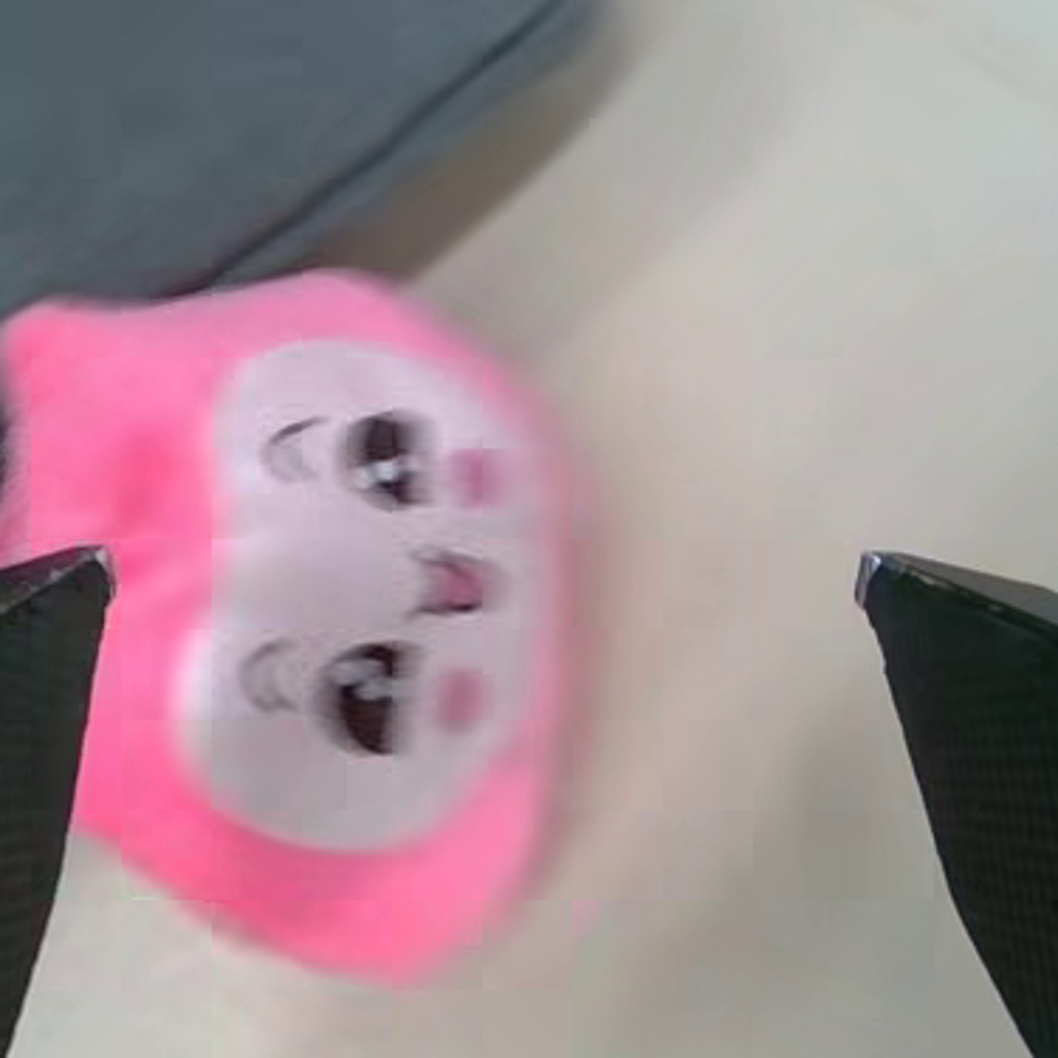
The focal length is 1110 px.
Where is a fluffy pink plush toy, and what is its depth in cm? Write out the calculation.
Location: (320, 492)
Edges: (166, 885), (369, 284)
Size in pixels = √((369 - 166)² + (885 - 284)²) = 634 px
Actual size ≈ 8.0 cm
Distance from the camera = focal length · actual size / size in pixels = 1110 · 8.0 / 634 = 14.0 cm
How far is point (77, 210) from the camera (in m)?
0.165
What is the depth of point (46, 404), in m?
0.138
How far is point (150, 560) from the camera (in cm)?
12.7
